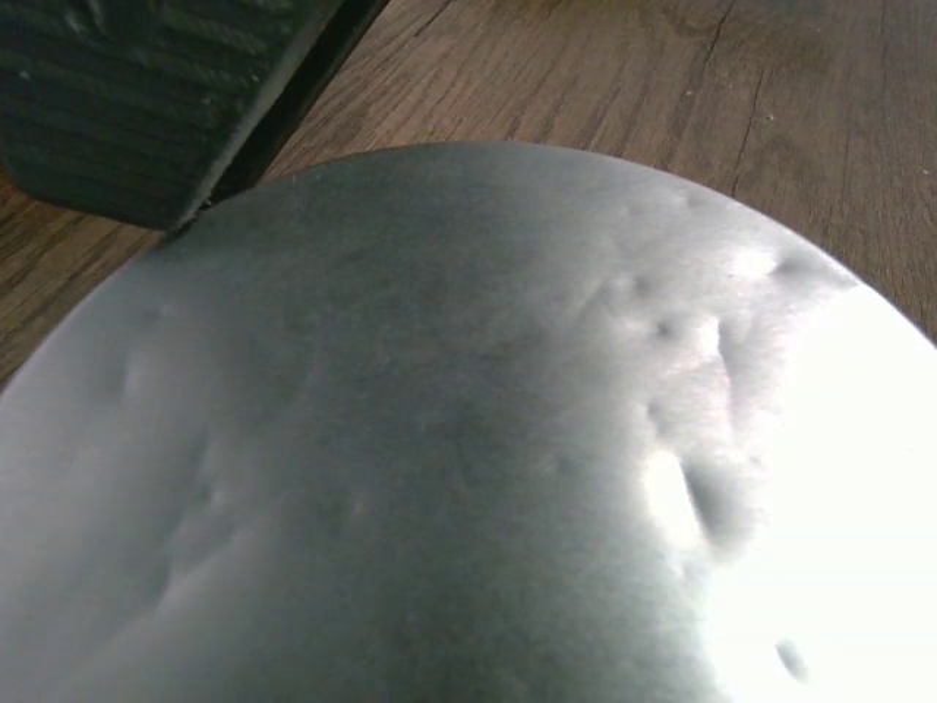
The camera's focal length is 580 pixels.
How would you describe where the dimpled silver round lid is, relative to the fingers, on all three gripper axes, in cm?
Left: 0.2 centimeters, up: 4.8 centimeters and back: 3.3 centimeters
